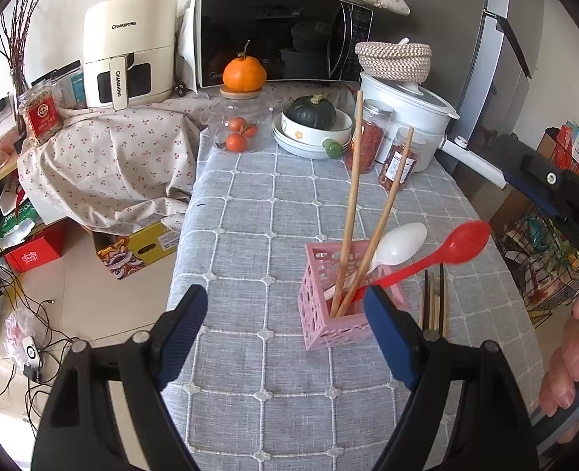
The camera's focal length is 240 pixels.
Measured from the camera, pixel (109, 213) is 45.4 cm away.
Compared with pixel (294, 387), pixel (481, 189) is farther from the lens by 88.0 cm.
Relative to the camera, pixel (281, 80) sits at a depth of 47.6 cm.
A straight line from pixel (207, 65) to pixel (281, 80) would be 18.6 cm long.
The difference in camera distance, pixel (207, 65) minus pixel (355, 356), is 13.2 cm.
